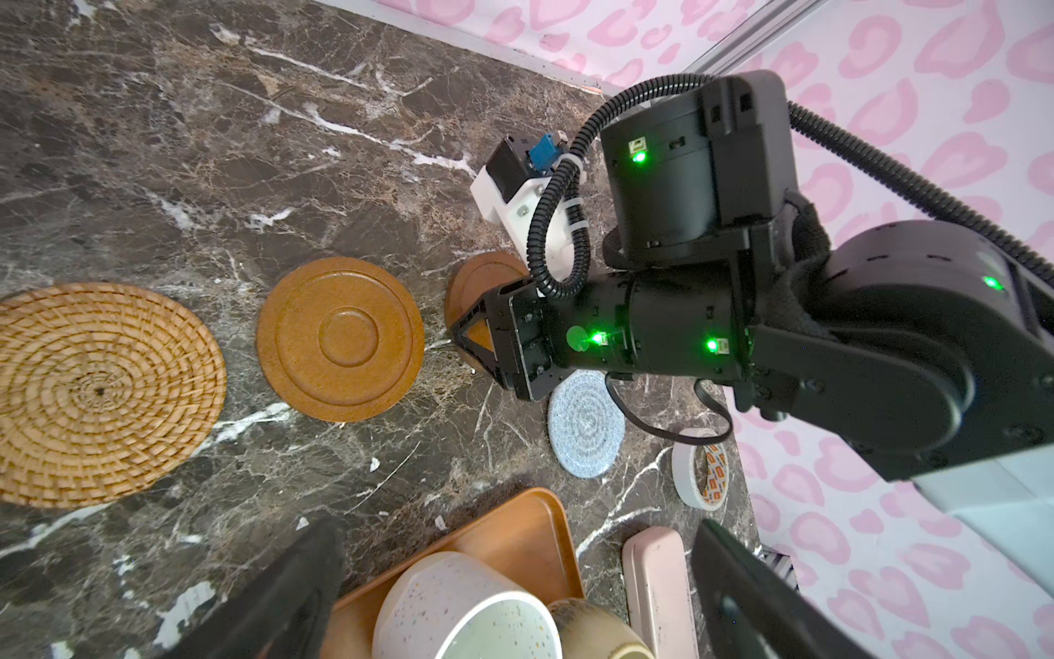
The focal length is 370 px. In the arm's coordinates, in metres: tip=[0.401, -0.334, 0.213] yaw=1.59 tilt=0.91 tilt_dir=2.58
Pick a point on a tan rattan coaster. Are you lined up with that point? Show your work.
Tan rattan coaster: pixel (111, 360)
Where the gripper would land if lowered straight down: (340, 475)
Error right in the picture ≈ -0.121 m
Error up in the picture ≈ 0.061 m
Picture right, in the arm's axes = (cos(yaw), sin(yaw)) = (cos(1.59), sin(1.59)) = (-0.019, 1.000)
Picture up, in the arm's axes = (-sin(yaw), cos(yaw)) = (-1.000, -0.019)
Move = error right · picture right + error up · picture up = -0.121 · (-0.019, 1.000) + 0.061 · (-1.000, -0.019) = (-0.059, -0.122) m
New position = tip + move = (0.401, -0.334) + (-0.059, -0.122) = (0.342, -0.456) m
Distance to move = √((-0.059)² + (-0.122)²) = 0.136 m
Lined up (within 0.02 m)? 0.136 ≥ 0.02, so no
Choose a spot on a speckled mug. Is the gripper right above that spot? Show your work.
Speckled mug: pixel (455, 612)
Where the gripper would land if lowered straight down: (340, 475)
Error right in the picture ≈ 0.044 m
Error up in the picture ≈ -0.059 m
Picture right, in the arm's axes = (cos(yaw), sin(yaw)) = (cos(1.59), sin(1.59)) = (-0.019, 1.000)
Picture up, in the arm's axes = (-sin(yaw), cos(yaw)) = (-1.000, -0.019)
Move = error right · picture right + error up · picture up = 0.044 · (-0.019, 1.000) + (-0.059) · (-1.000, -0.019) = (0.058, 0.045) m
New position = tip + move = (0.401, -0.334) + (0.058, 0.045) = (0.459, -0.289) m
Distance to move = √(0.058² + 0.045²) = 0.073 m
Lined up (within 0.02 m)? 0.073 ≥ 0.02, so no
